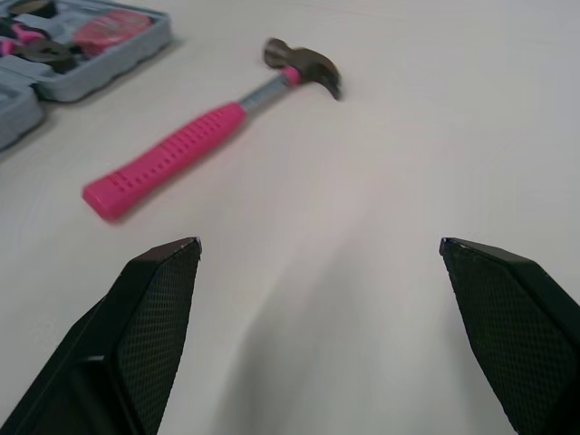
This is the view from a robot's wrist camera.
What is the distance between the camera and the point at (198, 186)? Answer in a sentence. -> The camera depth at the point at (198, 186) is 0.182 m.
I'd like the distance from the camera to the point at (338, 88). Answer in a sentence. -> The camera sees the point at (338, 88) at a depth of 0.225 m.
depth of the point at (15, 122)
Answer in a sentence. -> The camera is separated from the point at (15, 122) by 0.210 m.
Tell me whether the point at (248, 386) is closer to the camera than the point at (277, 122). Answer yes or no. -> yes
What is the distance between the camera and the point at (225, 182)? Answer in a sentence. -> From the lens, the point at (225, 182) is about 0.183 m away.
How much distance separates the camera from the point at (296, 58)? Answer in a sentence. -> Looking through the camera, the point at (296, 58) is about 0.241 m away.
